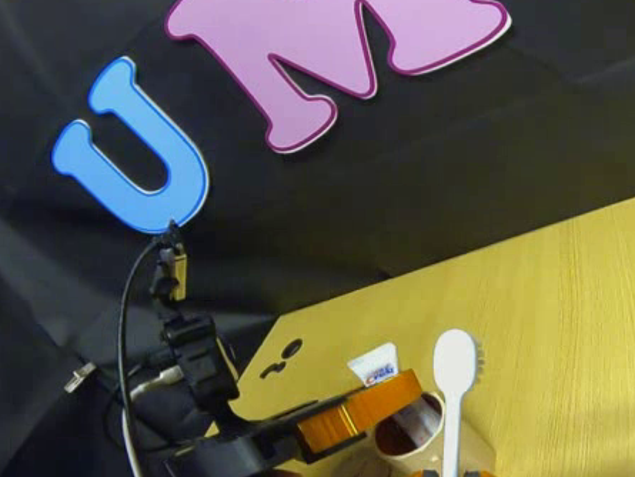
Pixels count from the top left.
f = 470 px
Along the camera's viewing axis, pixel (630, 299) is 0.391 m out.
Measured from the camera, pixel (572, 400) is 0.341 m away.
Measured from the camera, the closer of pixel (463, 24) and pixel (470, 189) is pixel (463, 24).
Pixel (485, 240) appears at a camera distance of 0.663 m.
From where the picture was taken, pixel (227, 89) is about 0.596 m away.
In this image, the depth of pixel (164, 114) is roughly 0.649 m.
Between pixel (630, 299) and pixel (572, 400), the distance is 0.146 m.
